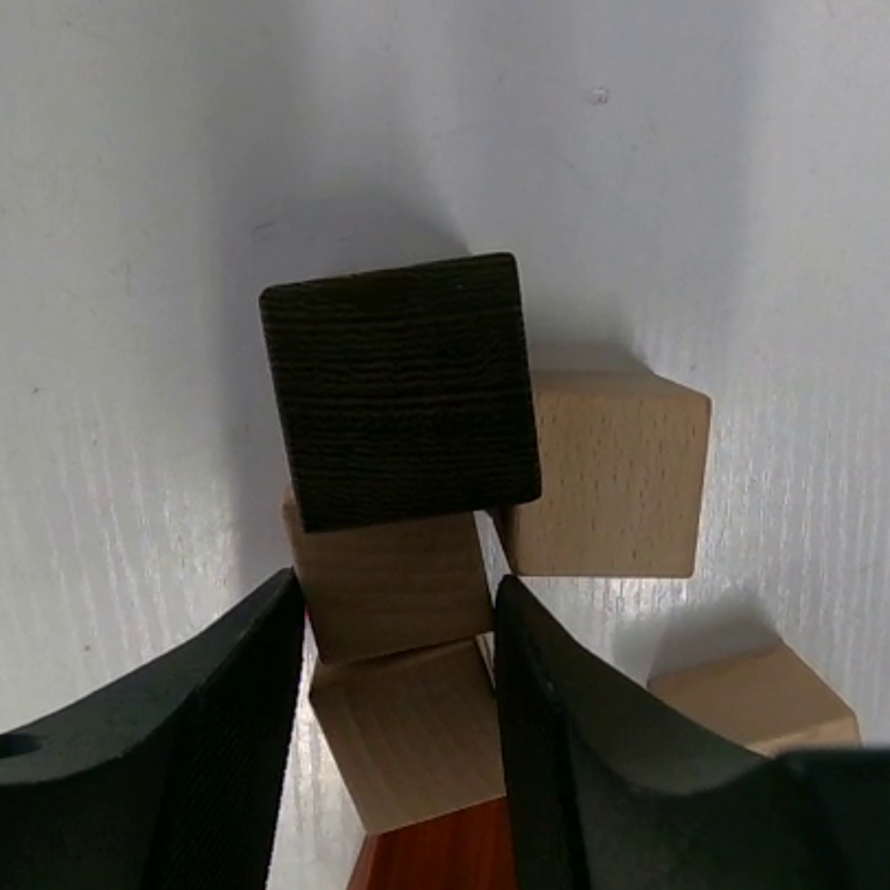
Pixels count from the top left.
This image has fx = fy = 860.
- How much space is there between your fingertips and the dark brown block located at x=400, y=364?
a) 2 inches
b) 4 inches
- a
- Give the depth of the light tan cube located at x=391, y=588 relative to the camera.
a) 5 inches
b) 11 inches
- a
